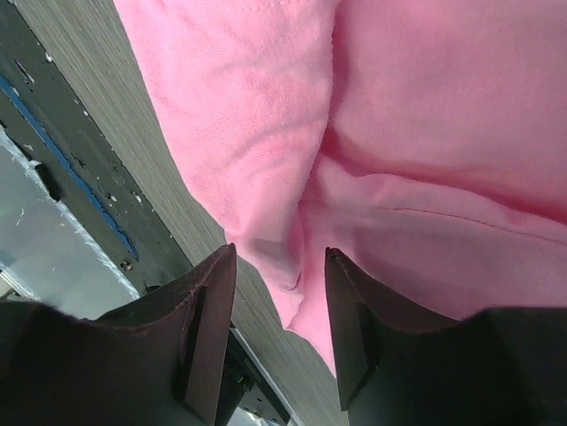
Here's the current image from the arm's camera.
<question>How much more distant from the viewpoint is the spot at pixel 320,290 than the spot at pixel 48,394?
(A) 9.2 centimeters
(B) 38.7 centimeters
(C) 23.9 centimeters
(D) 14.8 centimeters</question>
<answer>D</answer>
<question>Compare the spot at pixel 502,391 with the spot at pixel 166,378: which one is closer to the camera?
(A) the spot at pixel 502,391
(B) the spot at pixel 166,378</question>
<answer>A</answer>
<question>Estimate depth: the spot at pixel 397,76.
(A) 15.3 centimeters
(B) 7.4 centimeters
(C) 10.7 centimeters</question>
<answer>C</answer>
<question>What is the depth value of the spot at pixel 319,51?
(A) 16.7 centimeters
(B) 9.7 centimeters</question>
<answer>B</answer>
